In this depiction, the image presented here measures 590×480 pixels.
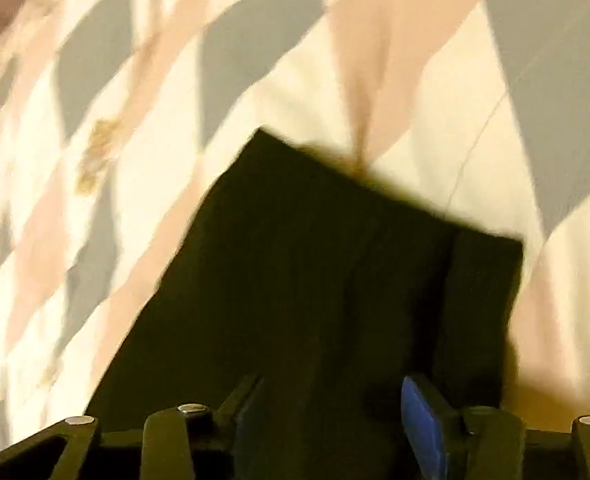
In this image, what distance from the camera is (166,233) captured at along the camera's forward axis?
377 millimetres

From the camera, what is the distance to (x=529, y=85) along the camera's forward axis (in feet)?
0.669

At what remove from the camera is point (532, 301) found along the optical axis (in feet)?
0.590

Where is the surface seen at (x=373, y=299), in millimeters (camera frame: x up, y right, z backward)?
(-23, 30, -199)

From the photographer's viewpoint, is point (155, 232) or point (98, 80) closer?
point (155, 232)

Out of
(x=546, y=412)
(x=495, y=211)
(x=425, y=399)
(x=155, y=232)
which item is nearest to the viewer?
(x=425, y=399)

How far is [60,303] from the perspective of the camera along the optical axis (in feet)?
1.594

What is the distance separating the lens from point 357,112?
1.004 ft

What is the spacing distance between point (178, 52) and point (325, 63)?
0.616 feet

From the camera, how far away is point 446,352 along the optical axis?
0.591ft

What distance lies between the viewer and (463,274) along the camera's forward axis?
0.622ft

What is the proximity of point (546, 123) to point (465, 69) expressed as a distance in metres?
0.059

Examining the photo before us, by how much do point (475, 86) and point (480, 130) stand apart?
2.6 cm

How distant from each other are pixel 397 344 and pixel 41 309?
0.442 meters

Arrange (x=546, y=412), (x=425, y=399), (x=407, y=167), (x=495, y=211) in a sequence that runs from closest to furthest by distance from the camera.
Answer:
(x=425, y=399), (x=546, y=412), (x=495, y=211), (x=407, y=167)

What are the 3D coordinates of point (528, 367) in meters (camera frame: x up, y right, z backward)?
(-0.047, 0.087, -0.177)

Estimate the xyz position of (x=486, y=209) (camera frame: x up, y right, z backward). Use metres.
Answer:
(0.013, 0.079, -0.204)

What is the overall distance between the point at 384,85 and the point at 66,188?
379mm

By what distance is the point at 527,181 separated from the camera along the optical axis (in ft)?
0.630

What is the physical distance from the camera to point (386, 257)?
20.4 centimetres

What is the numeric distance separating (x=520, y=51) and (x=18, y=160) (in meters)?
0.594

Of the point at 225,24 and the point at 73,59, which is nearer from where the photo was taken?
the point at 225,24
